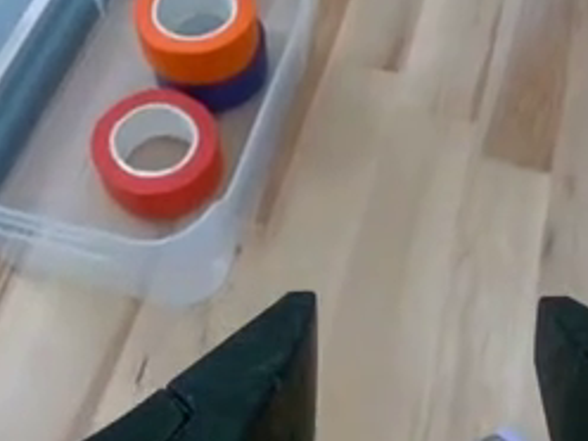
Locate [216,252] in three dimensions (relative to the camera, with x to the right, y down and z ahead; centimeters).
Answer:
(-3.3, 1.4, 34.8)

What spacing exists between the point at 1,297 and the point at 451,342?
21.6 cm

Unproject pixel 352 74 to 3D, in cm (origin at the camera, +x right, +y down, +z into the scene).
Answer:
(3.4, -8.4, 43.9)

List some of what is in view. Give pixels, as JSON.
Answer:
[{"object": "clear bin", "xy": [55, 88]}]

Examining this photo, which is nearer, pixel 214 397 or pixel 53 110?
pixel 214 397

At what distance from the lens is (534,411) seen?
33.9 cm

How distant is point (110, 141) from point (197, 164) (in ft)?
0.153

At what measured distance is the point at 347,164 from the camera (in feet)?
1.341

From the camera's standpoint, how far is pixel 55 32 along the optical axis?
437 mm

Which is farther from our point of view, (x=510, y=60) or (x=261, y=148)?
(x=510, y=60)

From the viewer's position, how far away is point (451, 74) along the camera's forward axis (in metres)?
0.435

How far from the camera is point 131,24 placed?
0.457m

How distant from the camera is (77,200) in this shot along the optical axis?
0.403 metres

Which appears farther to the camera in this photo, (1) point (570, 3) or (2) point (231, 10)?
(1) point (570, 3)

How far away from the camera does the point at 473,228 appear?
38.6 cm

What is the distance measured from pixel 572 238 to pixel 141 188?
0.707ft

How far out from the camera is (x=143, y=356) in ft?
1.190
